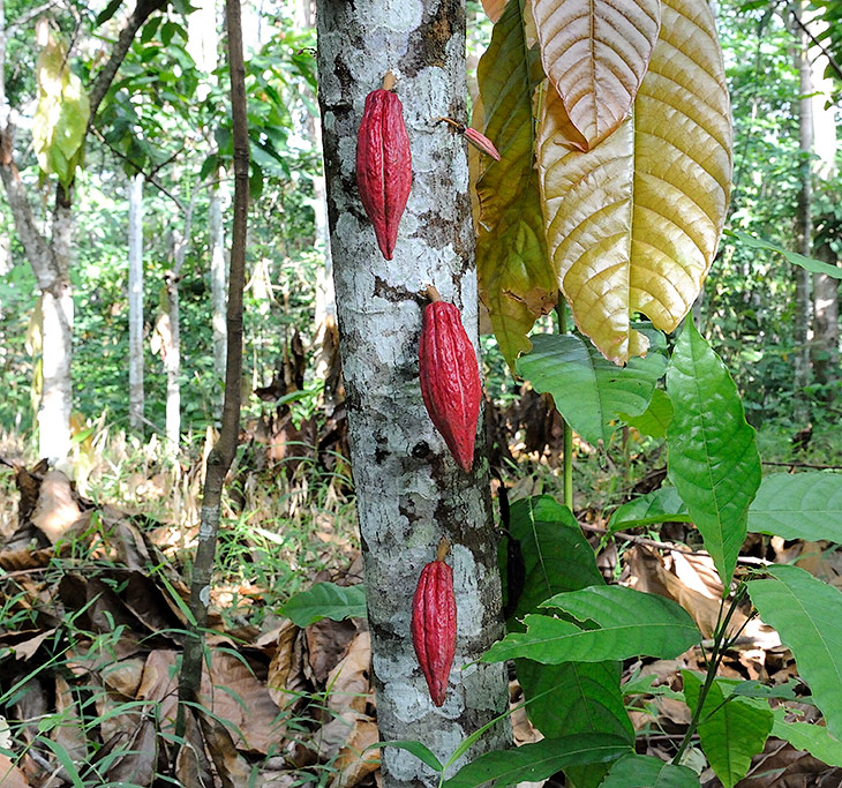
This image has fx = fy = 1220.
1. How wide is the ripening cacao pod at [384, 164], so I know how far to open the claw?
~5.0 centimetres
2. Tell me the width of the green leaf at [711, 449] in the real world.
~8.1 centimetres
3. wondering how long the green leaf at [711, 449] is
~25.4 centimetres
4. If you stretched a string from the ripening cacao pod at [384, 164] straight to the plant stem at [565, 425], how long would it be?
~37.7 centimetres
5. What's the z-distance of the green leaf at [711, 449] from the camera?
~115.3 centimetres
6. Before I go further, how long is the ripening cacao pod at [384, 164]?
~17.3 centimetres
